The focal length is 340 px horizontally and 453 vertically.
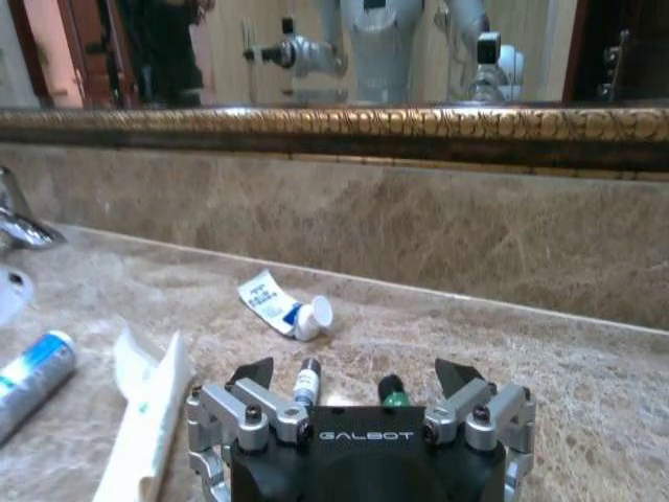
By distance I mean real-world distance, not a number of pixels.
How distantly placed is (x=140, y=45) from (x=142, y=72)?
0.273 ft

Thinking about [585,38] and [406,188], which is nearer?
[406,188]

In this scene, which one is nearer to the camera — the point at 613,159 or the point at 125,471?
the point at 125,471

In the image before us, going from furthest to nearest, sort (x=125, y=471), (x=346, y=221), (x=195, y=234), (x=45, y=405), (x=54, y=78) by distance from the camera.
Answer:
(x=54, y=78) > (x=195, y=234) > (x=346, y=221) > (x=45, y=405) > (x=125, y=471)

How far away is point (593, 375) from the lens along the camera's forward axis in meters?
0.321

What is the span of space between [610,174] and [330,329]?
0.318 metres

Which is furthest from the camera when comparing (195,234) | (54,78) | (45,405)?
(54,78)

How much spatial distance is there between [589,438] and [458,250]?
19.3cm

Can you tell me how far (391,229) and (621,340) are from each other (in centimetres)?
26.1

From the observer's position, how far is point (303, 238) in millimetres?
499

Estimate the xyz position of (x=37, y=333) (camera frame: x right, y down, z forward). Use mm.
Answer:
(-385, 73, 433)

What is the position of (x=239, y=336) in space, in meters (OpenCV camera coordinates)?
(-0.117, 0.071, 0.405)

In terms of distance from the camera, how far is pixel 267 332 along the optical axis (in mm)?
407

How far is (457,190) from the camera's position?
0.401 m

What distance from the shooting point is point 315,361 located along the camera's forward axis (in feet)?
1.095

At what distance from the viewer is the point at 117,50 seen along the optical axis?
4.900 feet

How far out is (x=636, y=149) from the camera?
32.6 cm

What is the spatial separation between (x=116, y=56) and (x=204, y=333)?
5.078 feet

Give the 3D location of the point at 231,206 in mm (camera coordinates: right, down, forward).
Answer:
(-167, -60, 535)

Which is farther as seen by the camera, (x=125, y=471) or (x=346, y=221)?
(x=346, y=221)

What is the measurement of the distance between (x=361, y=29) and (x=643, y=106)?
36.24 inches

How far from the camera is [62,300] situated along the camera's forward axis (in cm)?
49.0

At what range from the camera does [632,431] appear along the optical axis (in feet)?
0.905
